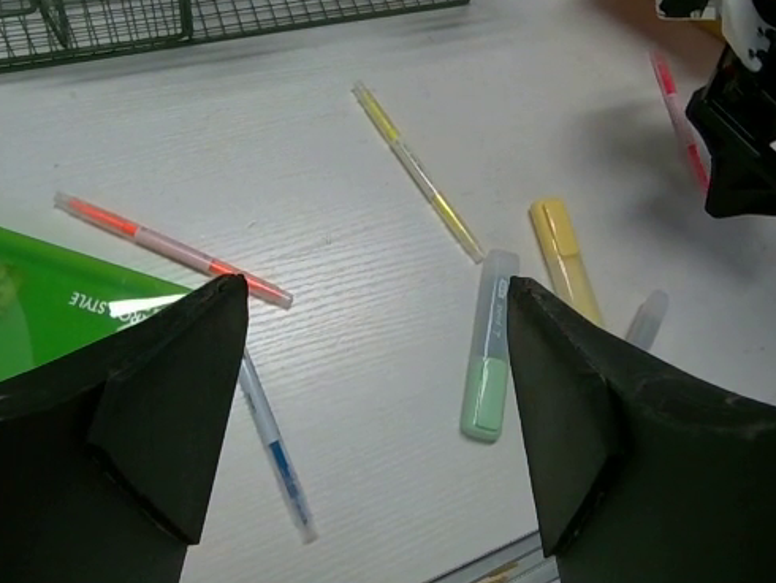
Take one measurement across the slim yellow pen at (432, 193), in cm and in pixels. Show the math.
Actual size ≈ 15.4 cm
Opposite edges: (354, 84), (481, 261)
Size in pixels = sqrt((481 - 354)^2 + (261 - 84)^2) = 218 px
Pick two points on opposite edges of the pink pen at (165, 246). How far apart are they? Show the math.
Actual size ≈ 15.4 cm
Opposite edges: (56, 198), (291, 302)
Size in pixels = sqrt((291 - 56)^2 + (302 - 198)^2) = 257 px
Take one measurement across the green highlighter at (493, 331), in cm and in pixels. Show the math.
Actual size ≈ 12.0 cm
Opposite edges: (479, 439), (505, 252)
Size in pixels = sqrt((505 - 479)^2 + (439 - 252)^2) = 189 px
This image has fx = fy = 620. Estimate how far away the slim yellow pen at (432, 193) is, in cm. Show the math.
Distance = focal length * actual size / size in pixels = 620 * 15.4 / 218 = 43.8 cm
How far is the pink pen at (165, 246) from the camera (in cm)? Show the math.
Distance = focal length * actual size / size in pixels = 620 * 15.4 / 257 = 37.2 cm
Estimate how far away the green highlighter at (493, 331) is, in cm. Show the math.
Distance = focal length * actual size / size in pixels = 620 * 12.0 / 189 = 39.4 cm
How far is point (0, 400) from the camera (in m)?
0.074
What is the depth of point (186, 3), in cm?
40.4
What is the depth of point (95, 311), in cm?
33.9
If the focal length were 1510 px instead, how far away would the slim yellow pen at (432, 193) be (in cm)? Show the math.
Distance = focal length * actual size / size in pixels = 1510 * 15.4 / 218 = 106.7 cm
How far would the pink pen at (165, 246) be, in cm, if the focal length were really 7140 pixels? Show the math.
Distance = focal length * actual size / size in pixels = 7140 * 15.4 / 257 = 427.8 cm
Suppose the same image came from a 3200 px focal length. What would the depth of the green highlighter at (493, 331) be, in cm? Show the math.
Distance = focal length * actual size / size in pixels = 3200 * 12.0 / 189 = 203.2 cm
